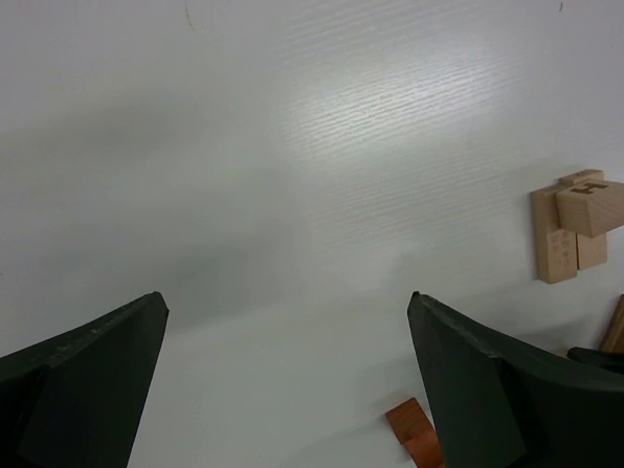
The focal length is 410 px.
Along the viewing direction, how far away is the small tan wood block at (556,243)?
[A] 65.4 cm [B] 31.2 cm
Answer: B
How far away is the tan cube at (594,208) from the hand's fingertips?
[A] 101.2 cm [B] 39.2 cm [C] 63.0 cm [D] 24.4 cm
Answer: D
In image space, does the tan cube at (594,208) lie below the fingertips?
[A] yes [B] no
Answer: B
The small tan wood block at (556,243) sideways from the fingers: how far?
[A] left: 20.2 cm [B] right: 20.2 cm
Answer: B
